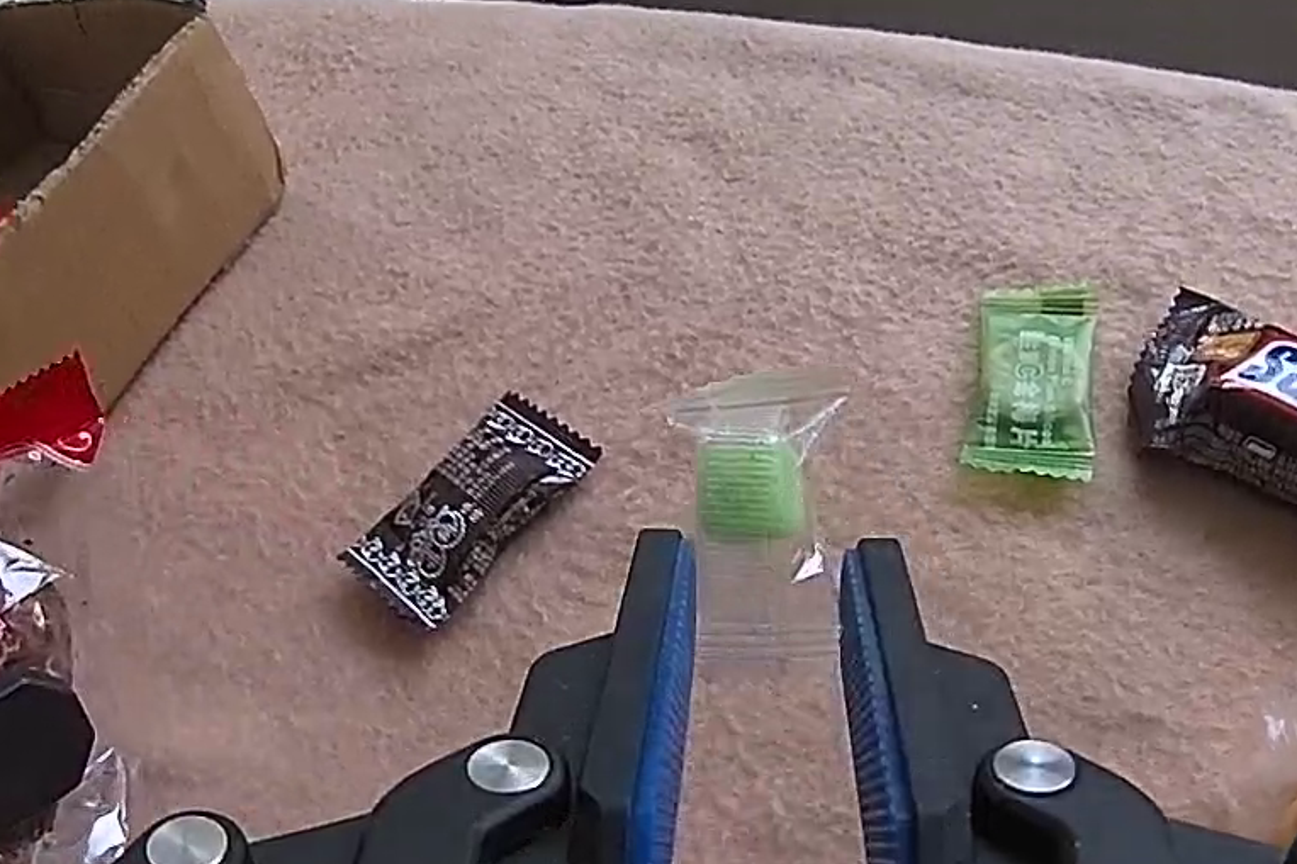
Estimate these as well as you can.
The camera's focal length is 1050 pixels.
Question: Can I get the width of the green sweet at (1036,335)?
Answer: About 0.9 in.

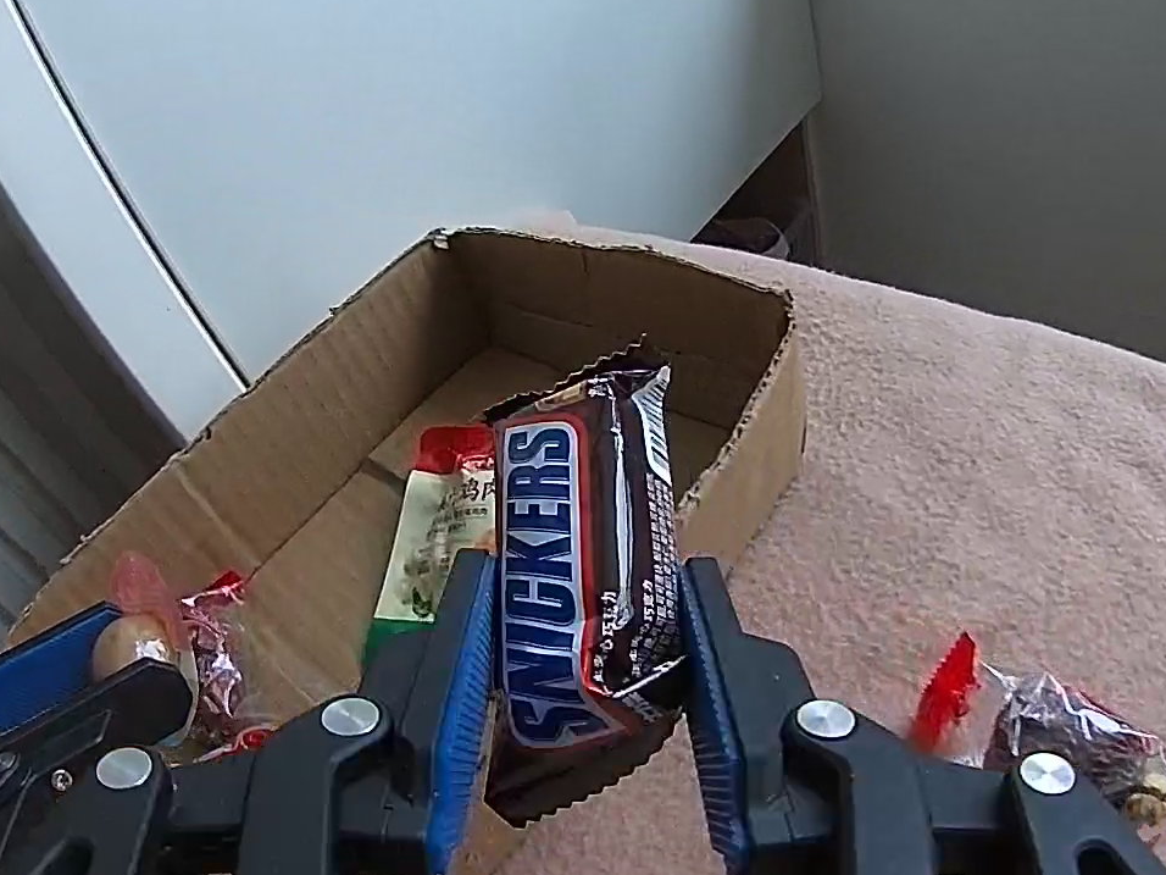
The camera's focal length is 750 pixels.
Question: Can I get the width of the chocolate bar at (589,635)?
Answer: About 1.0 in.

